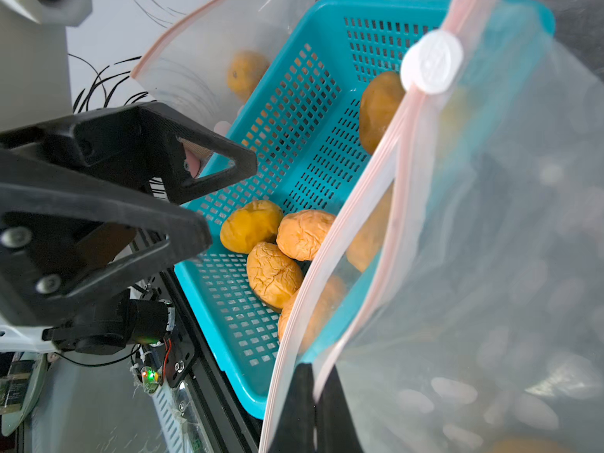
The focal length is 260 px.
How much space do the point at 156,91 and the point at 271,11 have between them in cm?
17.0

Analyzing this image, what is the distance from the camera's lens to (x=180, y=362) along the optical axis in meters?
0.40

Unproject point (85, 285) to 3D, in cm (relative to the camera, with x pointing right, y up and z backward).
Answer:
(-8.8, -2.3, -11.1)

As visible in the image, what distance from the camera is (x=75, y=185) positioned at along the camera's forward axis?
3.76 inches

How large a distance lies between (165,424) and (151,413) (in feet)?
0.13

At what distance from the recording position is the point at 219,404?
352 millimetres

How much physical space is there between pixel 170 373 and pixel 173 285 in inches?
5.42

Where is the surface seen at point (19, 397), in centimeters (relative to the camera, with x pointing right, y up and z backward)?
(-68.4, -38.9, -66.7)

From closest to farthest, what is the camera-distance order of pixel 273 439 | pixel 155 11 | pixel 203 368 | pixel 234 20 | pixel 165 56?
pixel 273 439, pixel 165 56, pixel 234 20, pixel 203 368, pixel 155 11

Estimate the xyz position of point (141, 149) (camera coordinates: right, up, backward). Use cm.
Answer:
(-10.7, 4.8, -18.0)

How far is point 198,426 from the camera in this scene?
360mm

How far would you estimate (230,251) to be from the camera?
0.38 meters

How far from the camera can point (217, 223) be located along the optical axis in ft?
1.21

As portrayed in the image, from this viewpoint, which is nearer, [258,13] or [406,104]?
[406,104]

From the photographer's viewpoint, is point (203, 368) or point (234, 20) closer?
point (234, 20)

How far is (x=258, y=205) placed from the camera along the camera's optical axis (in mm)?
347

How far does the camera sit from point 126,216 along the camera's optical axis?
0.330 feet

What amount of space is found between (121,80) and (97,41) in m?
0.06

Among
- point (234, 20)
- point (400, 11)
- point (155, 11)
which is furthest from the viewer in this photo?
point (155, 11)

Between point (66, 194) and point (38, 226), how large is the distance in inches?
0.97

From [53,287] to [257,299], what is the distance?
220mm

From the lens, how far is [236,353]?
0.24 metres

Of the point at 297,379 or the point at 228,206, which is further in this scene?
the point at 228,206
